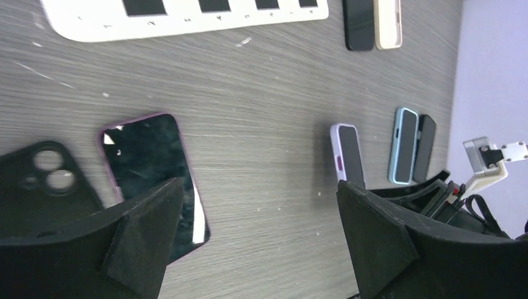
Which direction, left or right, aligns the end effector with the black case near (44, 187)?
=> left
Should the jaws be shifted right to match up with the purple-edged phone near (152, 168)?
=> no
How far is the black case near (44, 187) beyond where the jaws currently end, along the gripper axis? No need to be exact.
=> 29 millimeters
